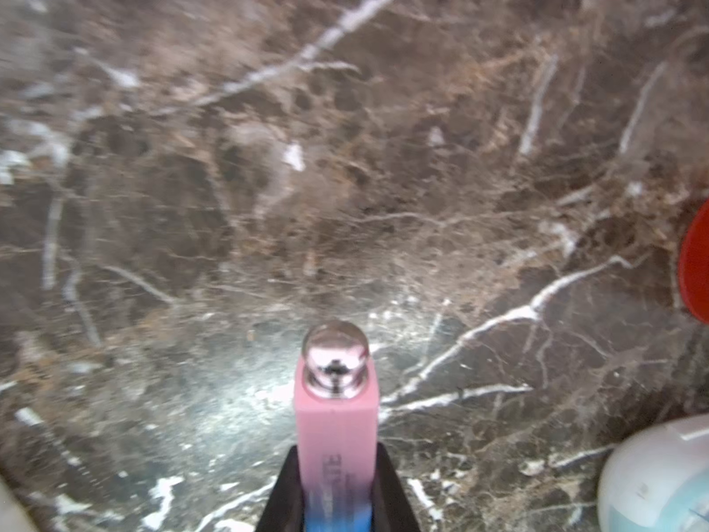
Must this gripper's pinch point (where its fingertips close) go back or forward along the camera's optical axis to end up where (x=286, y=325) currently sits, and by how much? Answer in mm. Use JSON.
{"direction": "forward", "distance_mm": 62}

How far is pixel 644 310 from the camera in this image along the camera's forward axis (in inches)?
7.39

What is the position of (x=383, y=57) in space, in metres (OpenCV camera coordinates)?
(0.013, -0.087, 0.136)

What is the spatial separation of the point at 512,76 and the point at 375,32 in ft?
0.222

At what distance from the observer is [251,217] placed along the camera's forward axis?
0.465ft

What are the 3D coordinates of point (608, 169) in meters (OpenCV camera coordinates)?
(0.131, -0.047, 0.165)

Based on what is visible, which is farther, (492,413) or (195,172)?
(492,413)

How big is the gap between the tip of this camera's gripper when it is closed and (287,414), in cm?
8.5

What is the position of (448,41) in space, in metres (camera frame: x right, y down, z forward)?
(0.042, -0.095, 0.139)

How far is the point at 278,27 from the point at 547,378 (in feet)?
0.742

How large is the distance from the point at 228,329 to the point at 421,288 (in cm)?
10.4

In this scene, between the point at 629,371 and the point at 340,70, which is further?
the point at 629,371

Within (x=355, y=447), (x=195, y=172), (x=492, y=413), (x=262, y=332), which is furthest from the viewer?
(x=492, y=413)

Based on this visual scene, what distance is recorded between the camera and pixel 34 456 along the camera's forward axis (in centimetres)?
15.1

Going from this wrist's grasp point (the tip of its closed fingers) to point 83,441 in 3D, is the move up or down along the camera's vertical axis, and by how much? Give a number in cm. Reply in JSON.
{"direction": "down", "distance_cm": 3.9}

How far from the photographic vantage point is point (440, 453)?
0.189 metres

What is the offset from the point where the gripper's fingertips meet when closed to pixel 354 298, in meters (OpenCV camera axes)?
(0.006, -0.035, 0.064)

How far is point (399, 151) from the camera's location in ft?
0.479

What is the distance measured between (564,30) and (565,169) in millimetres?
59

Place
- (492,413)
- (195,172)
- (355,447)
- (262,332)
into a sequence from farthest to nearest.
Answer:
(492,413)
(262,332)
(195,172)
(355,447)

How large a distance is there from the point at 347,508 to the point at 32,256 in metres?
0.172

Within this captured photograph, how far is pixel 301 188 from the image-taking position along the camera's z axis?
0.468ft

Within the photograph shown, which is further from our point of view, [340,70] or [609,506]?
[609,506]

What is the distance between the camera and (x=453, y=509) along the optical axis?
0.200 m

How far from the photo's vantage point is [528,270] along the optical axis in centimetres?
17.0

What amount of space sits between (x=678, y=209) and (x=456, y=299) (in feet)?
0.426

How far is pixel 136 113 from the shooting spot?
0.410ft
